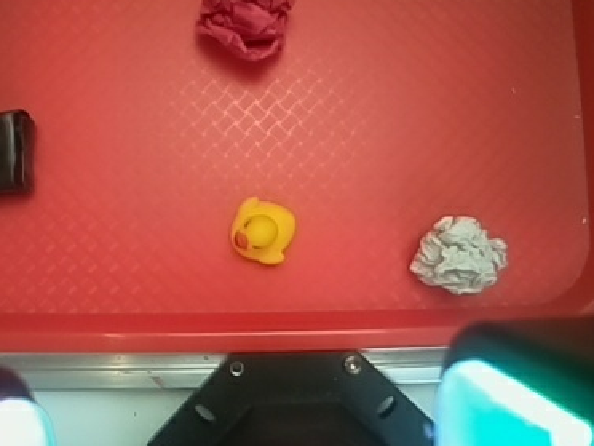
What's the depth to the tray seen at (87, 301)?
A: 27.8 cm
B: 84.7 cm
C: 48.6 cm
A: 27.8 cm
What's the camera depth reading for the red paper seen at (243, 11)?
A: 27.5 cm
B: 14.1 cm
C: 7.3 cm
A: 27.5 cm
Let me know whether the point at (524, 80) is farther from the camera than 70 cm.
A: No
B: Yes
A: No
